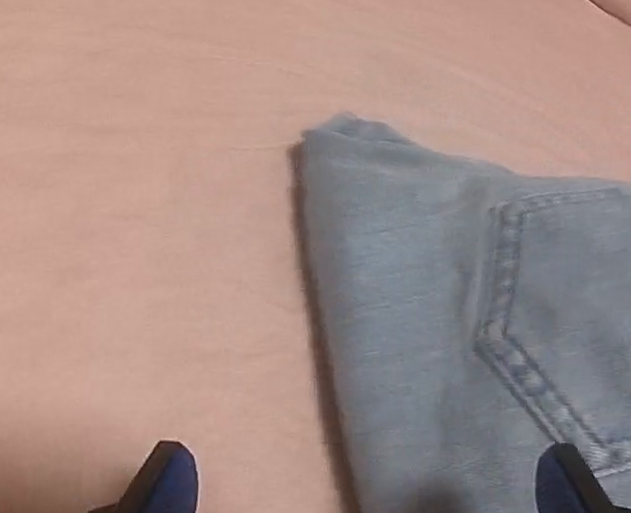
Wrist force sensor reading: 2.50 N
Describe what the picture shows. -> A folded piece of light blue denim with a stitched pocket lies on a pinkish-peach cloth surface, with two dark gripper tips at the bottom edge.
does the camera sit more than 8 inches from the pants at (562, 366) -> no
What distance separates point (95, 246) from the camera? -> 7.2 inches
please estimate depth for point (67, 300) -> 6.6 inches
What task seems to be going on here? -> Folding or handling clothing
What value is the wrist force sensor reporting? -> The wrist force sensor reads 2.50 N.
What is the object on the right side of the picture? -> Folded blue jeans
